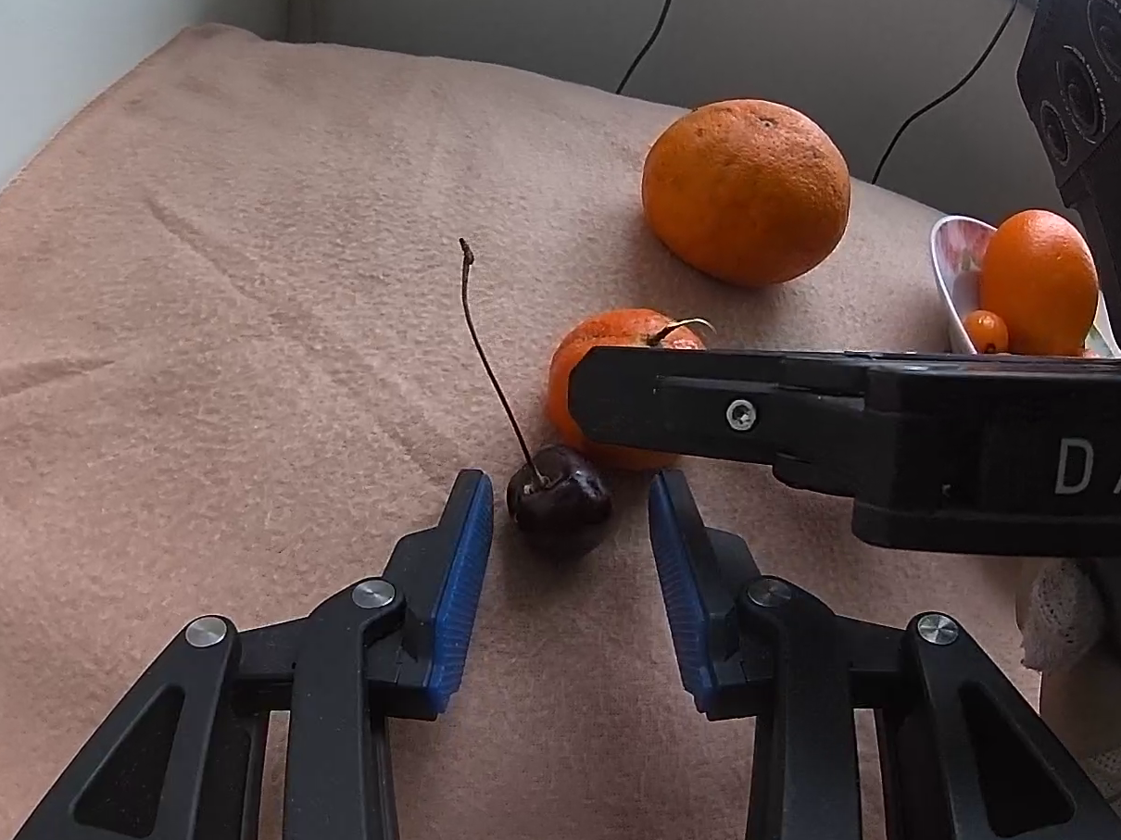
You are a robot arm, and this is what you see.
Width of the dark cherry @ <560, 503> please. 2.3 cm
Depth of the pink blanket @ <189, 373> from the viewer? 12.0 cm
